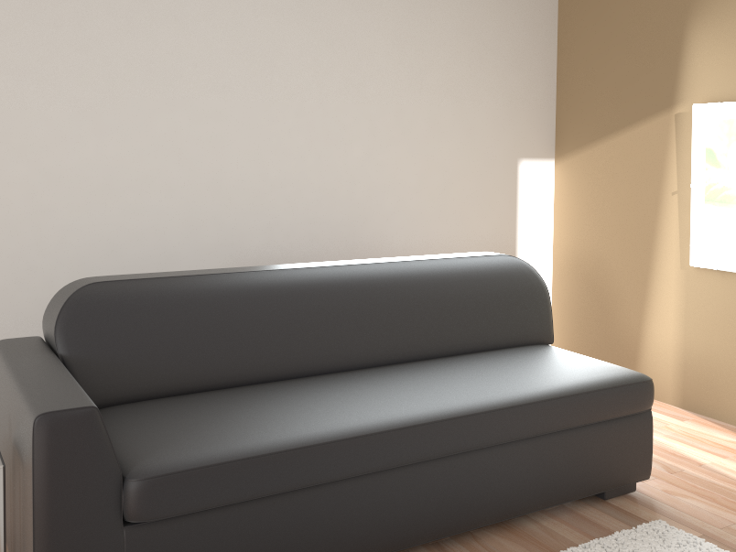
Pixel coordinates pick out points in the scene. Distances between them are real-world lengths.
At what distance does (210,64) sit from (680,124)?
239cm

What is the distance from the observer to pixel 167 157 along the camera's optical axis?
3.68m

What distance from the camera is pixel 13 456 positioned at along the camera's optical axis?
2342 mm

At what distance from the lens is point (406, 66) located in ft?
14.0

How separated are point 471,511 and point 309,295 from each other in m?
0.96

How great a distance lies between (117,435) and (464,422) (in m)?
1.06

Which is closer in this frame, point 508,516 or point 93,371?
point 93,371

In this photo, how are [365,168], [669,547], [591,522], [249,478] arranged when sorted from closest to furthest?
[249,478]
[669,547]
[591,522]
[365,168]

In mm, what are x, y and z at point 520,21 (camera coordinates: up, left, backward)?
(1493, -897, -4604)

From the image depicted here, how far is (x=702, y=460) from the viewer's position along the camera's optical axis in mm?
3514

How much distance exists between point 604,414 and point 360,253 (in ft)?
5.58

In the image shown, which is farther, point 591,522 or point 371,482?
point 591,522

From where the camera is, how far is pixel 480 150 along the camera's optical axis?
458 centimetres

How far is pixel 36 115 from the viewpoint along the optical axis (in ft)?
11.1

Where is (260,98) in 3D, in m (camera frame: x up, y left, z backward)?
(0.86, 0.52, -3.86)

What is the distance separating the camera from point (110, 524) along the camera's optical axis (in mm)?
2123

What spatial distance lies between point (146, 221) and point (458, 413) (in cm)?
180

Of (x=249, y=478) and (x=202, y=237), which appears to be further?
(x=202, y=237)

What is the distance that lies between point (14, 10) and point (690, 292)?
3432 mm

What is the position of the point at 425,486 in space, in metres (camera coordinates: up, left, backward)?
(-0.66, -0.18, -2.62)

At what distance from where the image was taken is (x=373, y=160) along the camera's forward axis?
166 inches

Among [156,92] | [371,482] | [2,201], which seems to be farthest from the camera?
[156,92]

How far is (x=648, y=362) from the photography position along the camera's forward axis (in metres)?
4.39
